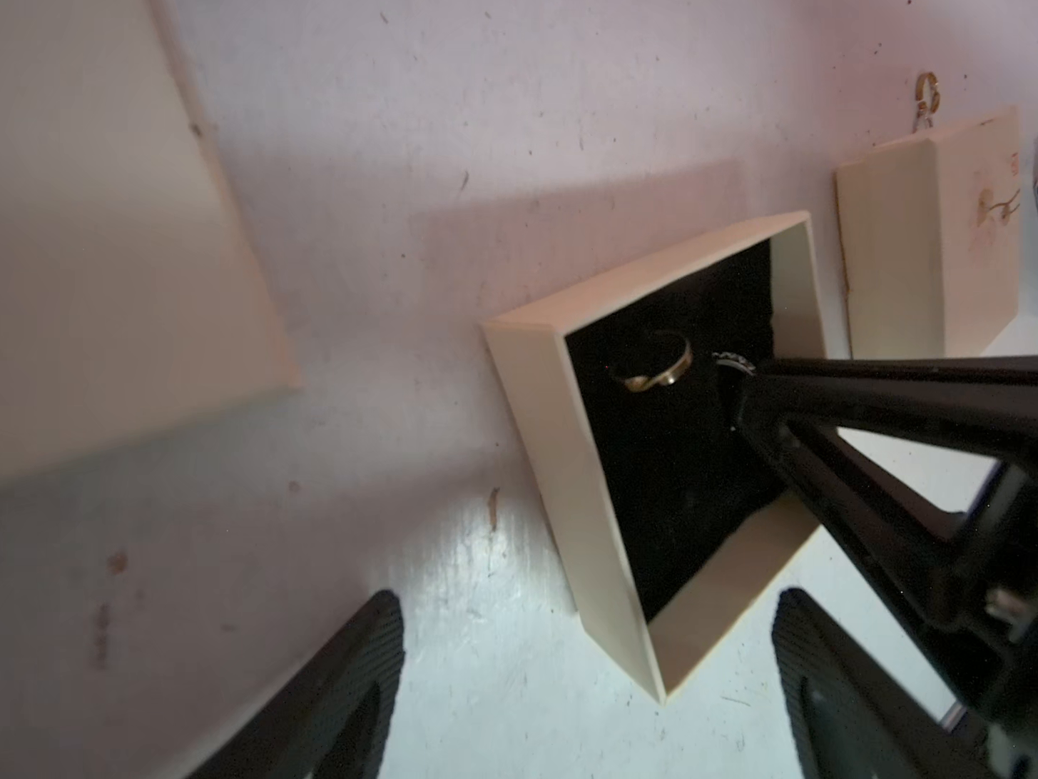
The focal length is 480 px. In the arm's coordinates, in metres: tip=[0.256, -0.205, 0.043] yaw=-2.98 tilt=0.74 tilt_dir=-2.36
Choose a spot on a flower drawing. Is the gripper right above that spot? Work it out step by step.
Flower drawing: pixel (989, 207)
Where the gripper would land: (513, 556)
Offset right in the image: about 0.190 m
Offset up in the image: about 0.096 m
Image right, in the arm's axes = (cos(yaw), sin(yaw)) = (cos(-2.98), sin(-2.98)) = (-0.987, -0.161)
Image up, in the arm's axes = (-sin(yaw), cos(yaw)) = (0.161, -0.987)
Move = offset right * image right + offset up * image up = 0.190 * (-0.987, -0.161) + 0.096 * (0.161, -0.987) = (-0.172, -0.125) m
Target = tip + move = (0.256, -0.205) + (-0.172, -0.125) = (0.084, -0.330) m
Length of the move = sqrt((-0.172)^2 + (-0.125)^2) = 0.213 m
Lined up (within 0.02 m)? 0.213 >= 0.02, so no
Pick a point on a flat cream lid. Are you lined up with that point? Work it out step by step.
Flat cream lid: pixel (48, 224)
Where the gripper would land: (513, 556)
Offset right in the image: about -0.071 m
Offset up in the image: about 0.066 m
Image right, in the arm's axes = (cos(yaw), sin(yaw)) = (cos(-2.98), sin(-2.98)) = (-0.987, -0.161)
Image up, in the arm's axes = (-sin(yaw), cos(yaw)) = (0.161, -0.987)
Move = offset right * image right + offset up * image up = -0.071 * (-0.987, -0.161) + 0.066 * (0.161, -0.987) = (0.081, -0.054) m
Target = tip + move = (0.256, -0.205) + (0.081, -0.054) = (0.337, -0.259) m
Length of the move = sqrt(0.081^2 + (-0.054)^2) = 0.097 m
Lined up (within 0.02 m)? 0.097 >= 0.02, so no
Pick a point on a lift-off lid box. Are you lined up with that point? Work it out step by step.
Lift-off lid box: pixel (543, 403)
Where the gripper would land: (513, 556)
Offset right in the image: about -0.001 m
Offset up in the image: about 0.039 m
Image right, in the arm's axes = (cos(yaw), sin(yaw)) = (cos(-2.98), sin(-2.98)) = (-0.987, -0.161)
Image up, in the arm's axes = (-sin(yaw), cos(yaw)) = (0.161, -0.987)
Move = offset right * image right + offset up * image up = -0.001 * (-0.987, -0.161) + 0.039 * (0.161, -0.987) = (0.007, -0.038) m
Target = tip + move = (0.256, -0.205) + (0.007, -0.038) = (0.263, -0.243) m
Length of the move = sqrt(0.007^2 + (-0.038)^2) = 0.039 m
Lined up (within 0.02 m)? 0.039 >= 0.02, so no
